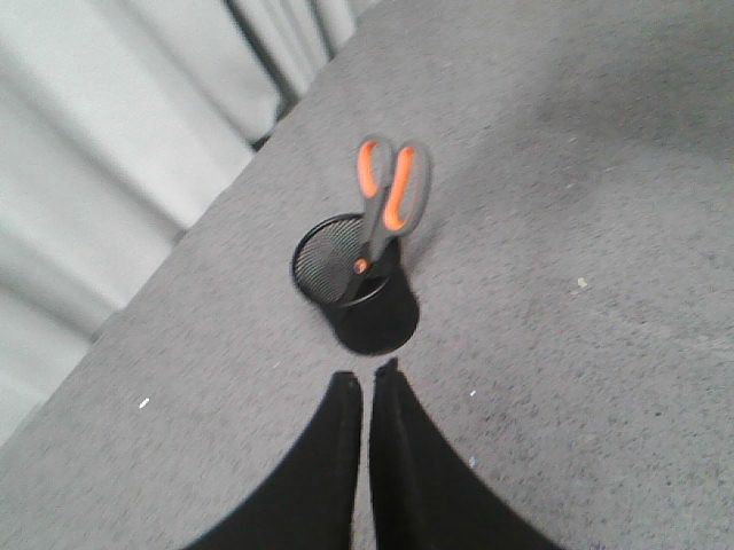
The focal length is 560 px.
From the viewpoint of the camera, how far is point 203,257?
1.983 ft

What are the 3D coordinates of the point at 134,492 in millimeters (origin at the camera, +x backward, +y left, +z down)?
(-469, 191, 197)

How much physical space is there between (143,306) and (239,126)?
244 millimetres

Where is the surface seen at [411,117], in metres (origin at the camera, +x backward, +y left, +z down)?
(-0.652, -0.050, -0.155)

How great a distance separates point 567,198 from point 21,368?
0.513 meters

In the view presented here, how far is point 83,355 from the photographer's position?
0.561 meters

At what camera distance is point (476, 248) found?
1.728 ft

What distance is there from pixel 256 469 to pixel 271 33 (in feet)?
1.574

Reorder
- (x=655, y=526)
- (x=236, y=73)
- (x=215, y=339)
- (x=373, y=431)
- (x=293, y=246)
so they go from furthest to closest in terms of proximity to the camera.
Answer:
(x=236, y=73) > (x=293, y=246) > (x=215, y=339) > (x=655, y=526) > (x=373, y=431)

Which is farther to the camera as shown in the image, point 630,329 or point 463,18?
point 463,18

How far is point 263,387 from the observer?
496mm

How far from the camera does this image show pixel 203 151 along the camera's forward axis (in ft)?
1.939

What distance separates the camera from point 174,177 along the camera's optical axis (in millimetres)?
582

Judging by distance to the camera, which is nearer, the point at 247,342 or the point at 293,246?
the point at 247,342

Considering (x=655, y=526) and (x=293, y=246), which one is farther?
(x=293, y=246)

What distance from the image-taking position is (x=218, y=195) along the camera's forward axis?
25.42 inches

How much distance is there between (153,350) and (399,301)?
10.27 inches

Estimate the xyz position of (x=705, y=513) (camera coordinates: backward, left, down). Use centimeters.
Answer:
(-36.3, -21.5, 16.7)

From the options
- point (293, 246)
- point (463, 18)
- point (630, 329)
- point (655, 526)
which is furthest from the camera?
point (463, 18)

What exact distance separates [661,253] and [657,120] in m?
0.160

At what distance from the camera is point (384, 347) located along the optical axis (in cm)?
47.5

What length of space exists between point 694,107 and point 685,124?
25mm

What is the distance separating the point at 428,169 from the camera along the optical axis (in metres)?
0.397
